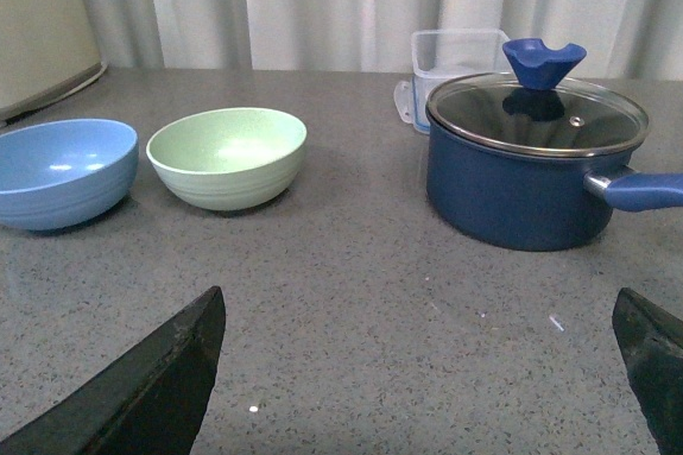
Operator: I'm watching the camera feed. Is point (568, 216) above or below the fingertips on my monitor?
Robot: above
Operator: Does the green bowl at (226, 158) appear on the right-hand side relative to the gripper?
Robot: no
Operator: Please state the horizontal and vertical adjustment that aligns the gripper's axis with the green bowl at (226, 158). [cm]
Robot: left 15.2 centimeters, then down 13.3 centimeters
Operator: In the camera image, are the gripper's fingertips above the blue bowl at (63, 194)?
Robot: no
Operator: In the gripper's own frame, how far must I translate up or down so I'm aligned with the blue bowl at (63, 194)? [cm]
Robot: down 10.2 centimeters
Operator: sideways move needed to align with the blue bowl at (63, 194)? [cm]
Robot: left 23.3 centimeters
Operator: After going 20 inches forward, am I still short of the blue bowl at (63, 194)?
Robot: no
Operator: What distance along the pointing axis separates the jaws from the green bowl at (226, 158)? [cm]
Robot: 34.3 centimeters
